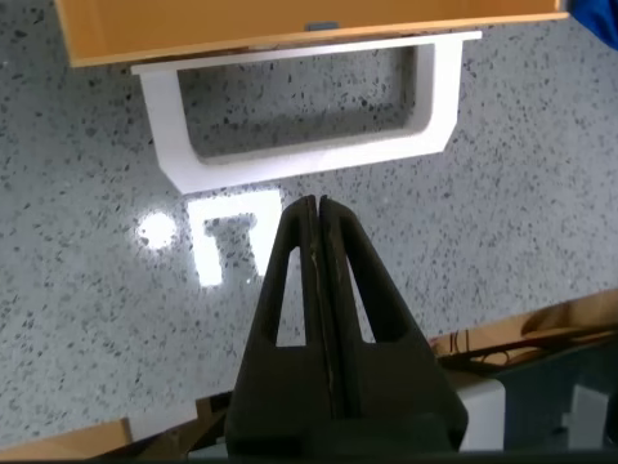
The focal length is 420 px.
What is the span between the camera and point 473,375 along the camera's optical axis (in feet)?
1.291

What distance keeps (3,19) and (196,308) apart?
0.542ft

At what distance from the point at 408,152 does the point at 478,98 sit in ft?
0.252

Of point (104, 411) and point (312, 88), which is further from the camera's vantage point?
point (104, 411)

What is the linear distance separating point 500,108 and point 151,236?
0.718ft

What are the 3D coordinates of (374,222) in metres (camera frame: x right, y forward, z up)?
(0.039, 0.257, 0.006)

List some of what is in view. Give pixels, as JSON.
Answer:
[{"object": "handle", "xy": [303, 142]}]

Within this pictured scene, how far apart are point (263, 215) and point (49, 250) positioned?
112mm

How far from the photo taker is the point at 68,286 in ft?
0.690

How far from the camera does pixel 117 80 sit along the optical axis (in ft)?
0.615

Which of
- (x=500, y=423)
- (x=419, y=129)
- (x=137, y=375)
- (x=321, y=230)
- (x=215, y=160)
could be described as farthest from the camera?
(x=500, y=423)

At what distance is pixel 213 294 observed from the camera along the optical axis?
0.239 metres

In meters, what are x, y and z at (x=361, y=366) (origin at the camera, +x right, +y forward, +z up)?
(0.009, 0.072, -0.023)

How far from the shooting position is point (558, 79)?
0.267m

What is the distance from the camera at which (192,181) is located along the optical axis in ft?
0.593

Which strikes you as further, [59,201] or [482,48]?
[482,48]

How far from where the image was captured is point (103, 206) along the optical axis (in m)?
0.203

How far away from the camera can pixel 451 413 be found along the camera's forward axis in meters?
0.066
